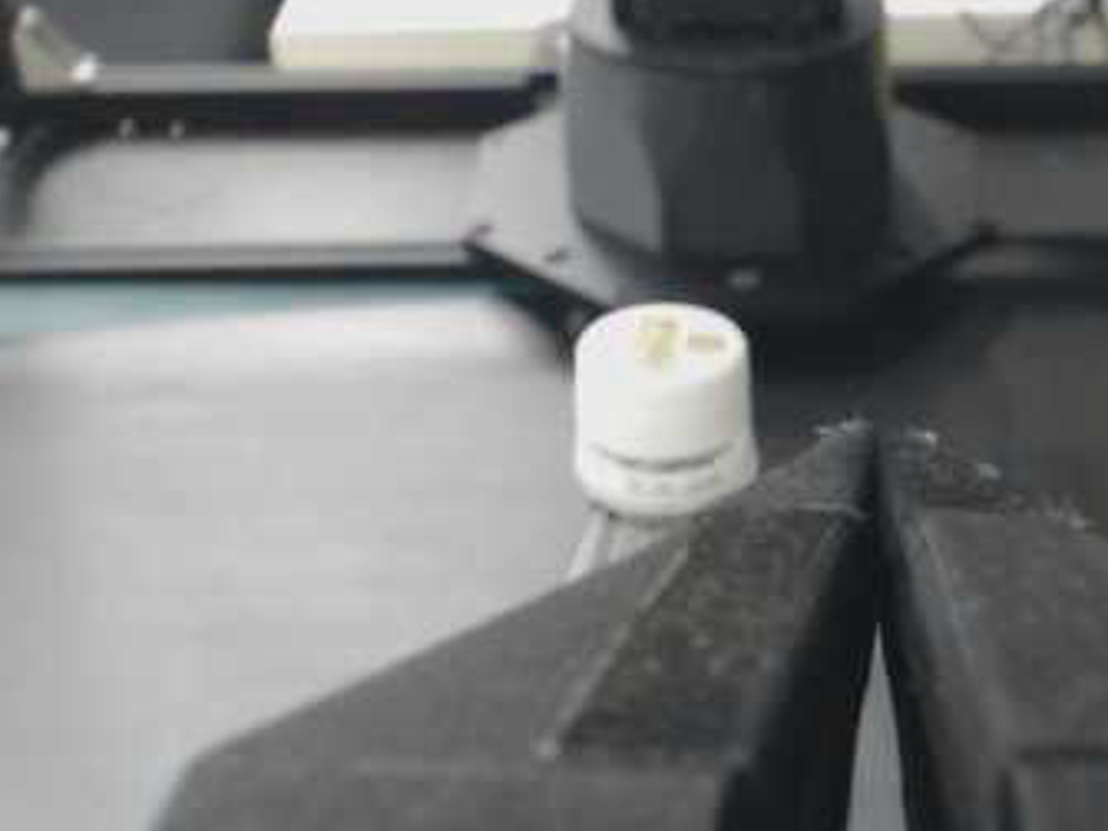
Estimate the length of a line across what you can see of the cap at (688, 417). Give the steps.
Actual size ≈ 3.2 cm
Endpoints: (573, 417), (752, 417)
Size in pixels = 752 - 573 = 179 px
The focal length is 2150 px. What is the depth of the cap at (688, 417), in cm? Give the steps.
Depth = focal length * actual size / size in pixels = 2150 * 3.2 / 179 = 38.4 cm
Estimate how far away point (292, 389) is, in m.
0.771
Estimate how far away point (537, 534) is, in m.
0.686
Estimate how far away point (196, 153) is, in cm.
96.2
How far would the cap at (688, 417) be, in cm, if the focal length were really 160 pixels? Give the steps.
Depth = focal length * actual size / size in pixels = 160 * 3.2 / 179 = 2.9 cm
